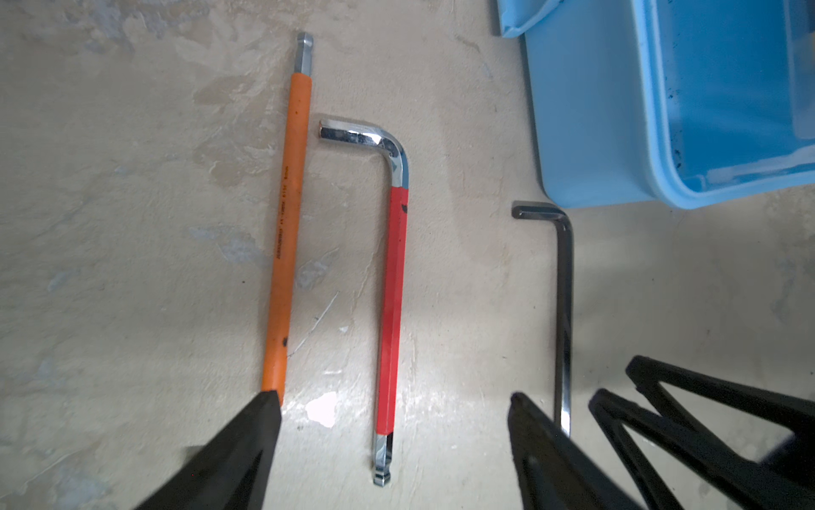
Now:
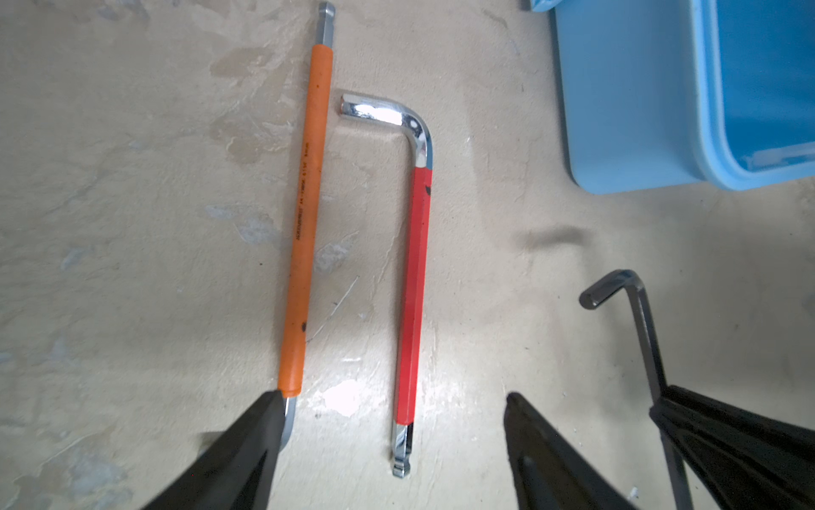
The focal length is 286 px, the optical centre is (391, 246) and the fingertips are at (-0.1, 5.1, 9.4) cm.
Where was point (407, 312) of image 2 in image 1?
[387, 324]
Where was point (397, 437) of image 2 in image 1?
[378, 446]
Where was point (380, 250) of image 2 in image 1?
[359, 266]
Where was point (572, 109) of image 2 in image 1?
[542, 129]
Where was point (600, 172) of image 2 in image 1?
[569, 188]
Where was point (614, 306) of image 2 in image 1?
[588, 315]
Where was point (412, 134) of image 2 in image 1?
[389, 155]
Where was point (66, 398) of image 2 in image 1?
[52, 417]
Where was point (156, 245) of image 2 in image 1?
[141, 266]
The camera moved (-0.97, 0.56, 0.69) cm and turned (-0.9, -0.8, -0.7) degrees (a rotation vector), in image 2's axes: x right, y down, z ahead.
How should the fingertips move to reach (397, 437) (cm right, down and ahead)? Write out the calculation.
In image 1: (378, 446)
Lens distortion: small
Without the rotation = (378, 446) rotated by (0.9, 0.8, 0.7) degrees = (380, 439)
Parallax in x = 380 - 397 = -17 px
Pixels from centre = 380 - 391 = -11 px
Depth = (focal length * move right - pixels from centre * move ahead) / parallax = (286 * (-0.97) - (-11) * 0.69) / (-17) = (-277.42 - (-7.59)) / (-17) = -269.83 / (-17) = 15.9 cm
Right of the camera ≈ 0.4 cm
Down from the camera ≈ 10.0 cm
Offset = (right, down, depth) - fingertips = (0.4, 10.0, 15.9) - (-0.1, 5.1, 9.4) = (0.5, 4.9, 6.5) cm
Between the fingers? no
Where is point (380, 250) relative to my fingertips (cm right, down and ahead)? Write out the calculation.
In image 1: (359, 266)
Lens distortion: small
Without the rotation = (359, 266) rotated by (0.9, 0.8, 0.7) degrees = (363, 261)
Parallax in x = 363 - 380 = -17 px
Pixels from centre = 363 - 391 = -28 px
Depth = (focal length * move right - pixels from centre * move ahead) / parallax = (286 * (-0.97) - (-28) * 0.69) / (-17) = (-277.42 - (-19.32)) / (-17) = -258.1 / (-17) = 15.2 cm
Right of the camera = (x - centre x) * depth / focal length = (380 - 391) * 15.2 / 286 = -0.6 cm
Down from the camera = (y - centre y) * depth / focal length = (250 - 246) * 15.2 / 286 = 0.2 cm
Offset = (right, down, depth) - fingertips = (-0.6, 0.2, 15.2) - (-0.1, 5.1, 9.4) = (-0.5, -4.9, 5.8) cm
Between the fingers? no
